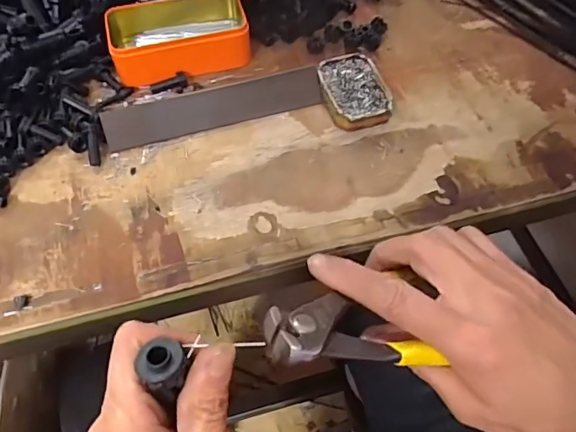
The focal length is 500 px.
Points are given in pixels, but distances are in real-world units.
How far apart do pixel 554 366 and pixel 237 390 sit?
2.829 ft

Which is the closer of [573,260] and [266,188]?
[266,188]

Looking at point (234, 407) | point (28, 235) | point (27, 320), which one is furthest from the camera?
point (234, 407)

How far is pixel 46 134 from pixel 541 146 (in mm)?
476

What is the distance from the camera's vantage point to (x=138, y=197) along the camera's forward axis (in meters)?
0.455

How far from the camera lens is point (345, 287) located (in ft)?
0.808

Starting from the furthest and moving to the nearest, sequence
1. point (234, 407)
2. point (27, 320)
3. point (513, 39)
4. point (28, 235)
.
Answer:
point (234, 407)
point (513, 39)
point (28, 235)
point (27, 320)

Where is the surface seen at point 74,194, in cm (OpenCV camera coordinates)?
(-19.6, -2.0, 45.6)

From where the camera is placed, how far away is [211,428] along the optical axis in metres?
0.207

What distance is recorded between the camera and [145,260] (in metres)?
0.421

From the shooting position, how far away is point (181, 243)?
1.410 feet

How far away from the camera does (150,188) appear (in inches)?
18.11

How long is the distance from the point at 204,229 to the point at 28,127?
0.642 feet

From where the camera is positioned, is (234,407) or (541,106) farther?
(234,407)

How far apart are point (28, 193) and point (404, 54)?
0.415 m

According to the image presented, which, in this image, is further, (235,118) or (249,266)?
(235,118)

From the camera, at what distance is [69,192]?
45.7 centimetres

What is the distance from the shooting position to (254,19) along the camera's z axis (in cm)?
57.3

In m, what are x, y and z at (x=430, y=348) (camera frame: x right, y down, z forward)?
(0.067, 0.062, 0.234)

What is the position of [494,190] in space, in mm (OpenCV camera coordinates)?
(192, -24, 461)

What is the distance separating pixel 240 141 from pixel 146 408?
325 millimetres

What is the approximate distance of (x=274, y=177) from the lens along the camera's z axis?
47.0 centimetres

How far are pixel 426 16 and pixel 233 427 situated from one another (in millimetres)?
826
